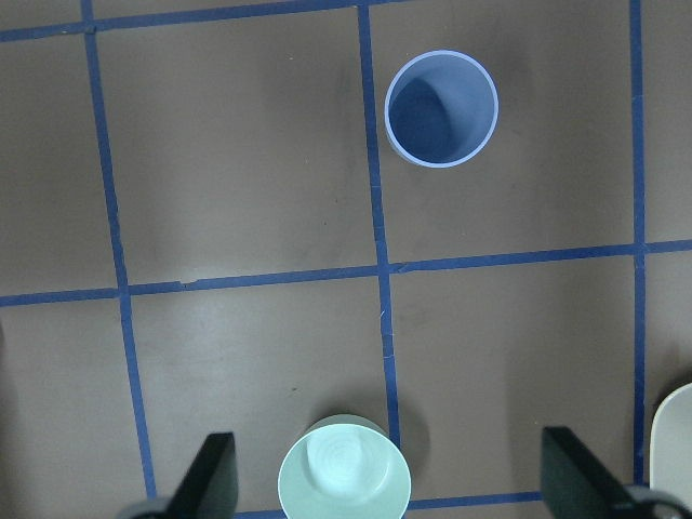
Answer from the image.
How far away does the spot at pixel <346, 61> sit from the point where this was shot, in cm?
44.0 centimetres.
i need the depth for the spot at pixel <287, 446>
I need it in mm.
490 millimetres.
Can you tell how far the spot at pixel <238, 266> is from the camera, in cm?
46.6 centimetres.
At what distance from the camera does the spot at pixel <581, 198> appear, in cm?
45.5 centimetres.
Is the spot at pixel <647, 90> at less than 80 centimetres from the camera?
Yes.
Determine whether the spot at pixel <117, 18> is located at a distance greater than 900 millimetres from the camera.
No.
